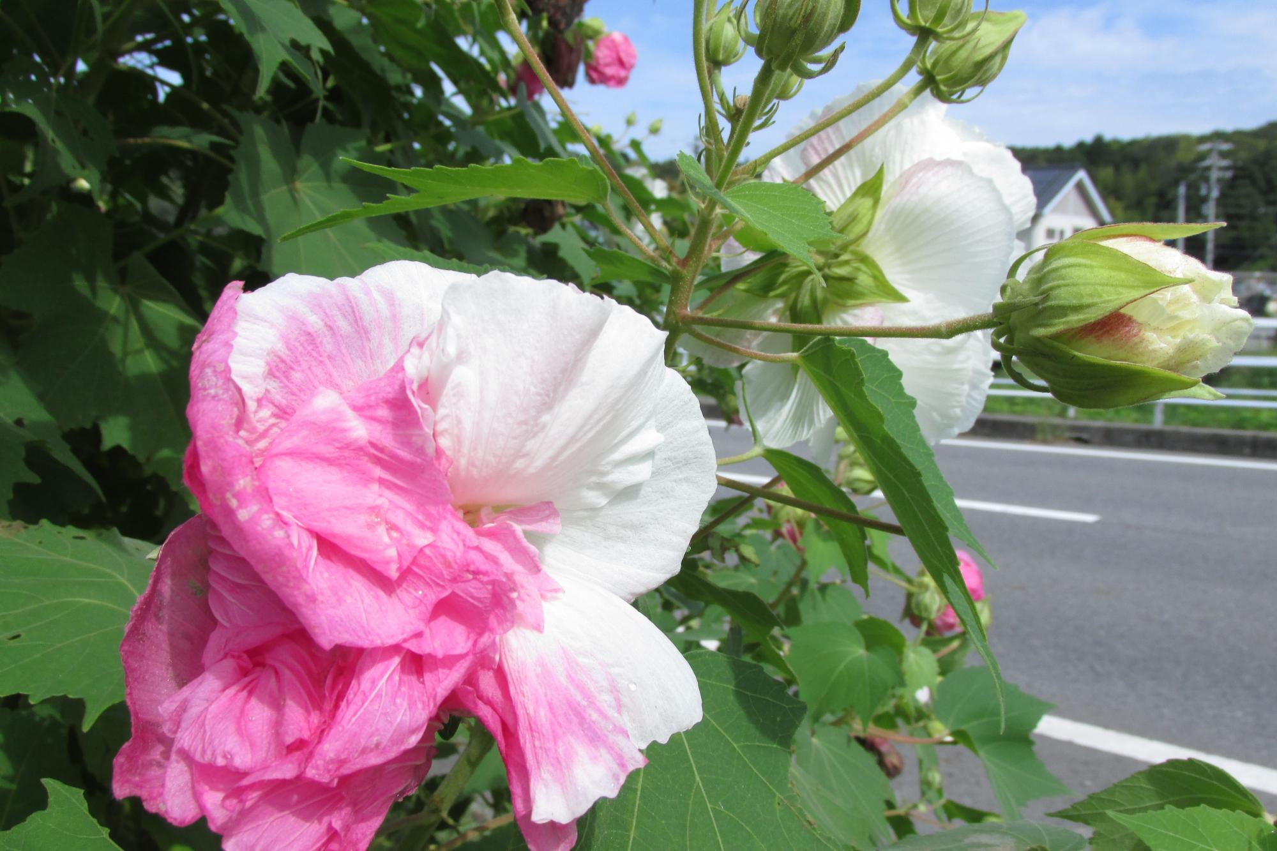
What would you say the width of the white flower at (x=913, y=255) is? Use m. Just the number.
0.096
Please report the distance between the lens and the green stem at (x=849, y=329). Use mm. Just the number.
266
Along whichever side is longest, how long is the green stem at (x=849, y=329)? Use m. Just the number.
0.073
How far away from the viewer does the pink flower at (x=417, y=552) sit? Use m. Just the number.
0.210
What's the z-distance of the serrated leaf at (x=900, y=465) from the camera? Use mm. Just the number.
269
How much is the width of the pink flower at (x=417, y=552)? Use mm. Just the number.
122
